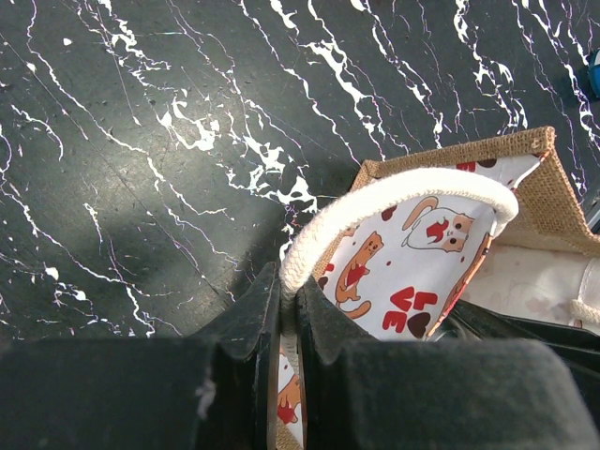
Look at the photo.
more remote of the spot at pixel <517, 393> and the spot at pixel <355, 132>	spot at pixel <355, 132>
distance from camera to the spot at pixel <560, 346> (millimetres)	183
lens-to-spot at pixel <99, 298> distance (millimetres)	242
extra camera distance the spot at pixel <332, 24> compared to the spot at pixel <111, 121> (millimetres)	63
